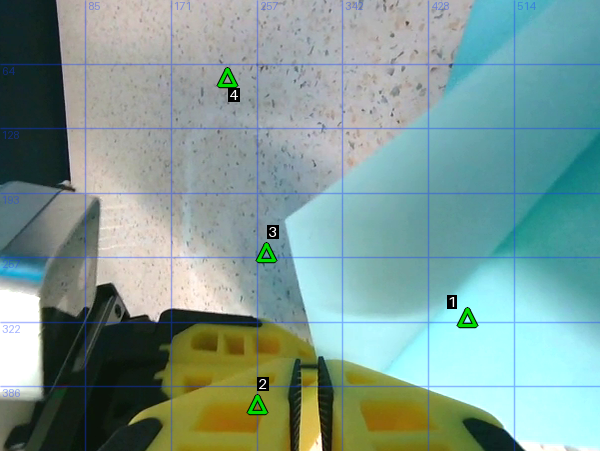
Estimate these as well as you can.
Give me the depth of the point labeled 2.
6.8 cm
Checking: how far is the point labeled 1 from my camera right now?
12.3 cm
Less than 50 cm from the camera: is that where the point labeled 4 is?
yep
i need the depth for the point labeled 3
20.5 cm
